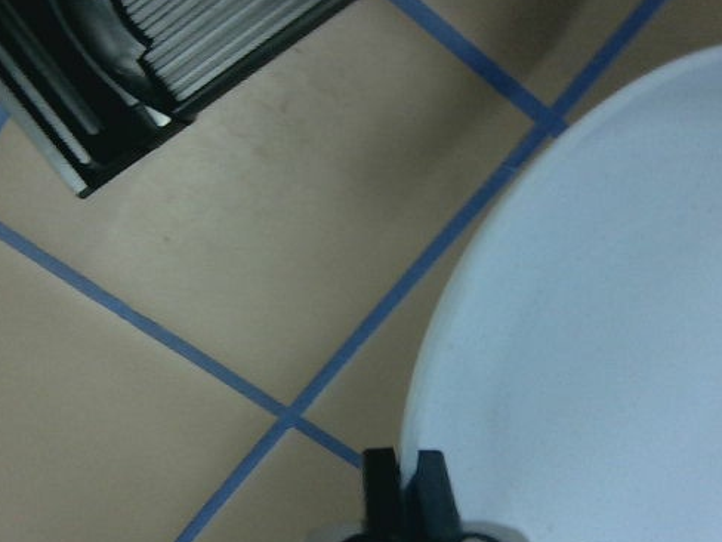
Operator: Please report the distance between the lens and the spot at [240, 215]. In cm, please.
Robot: ~40.3 centimetres
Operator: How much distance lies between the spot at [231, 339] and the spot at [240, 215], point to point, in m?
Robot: ~0.082 metres
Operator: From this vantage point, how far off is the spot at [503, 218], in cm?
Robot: ~18.1 centimetres
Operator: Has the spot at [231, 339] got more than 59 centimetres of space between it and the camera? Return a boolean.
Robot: false
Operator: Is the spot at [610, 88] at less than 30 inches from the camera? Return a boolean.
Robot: true
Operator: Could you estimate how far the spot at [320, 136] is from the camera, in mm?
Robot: ~387 millimetres
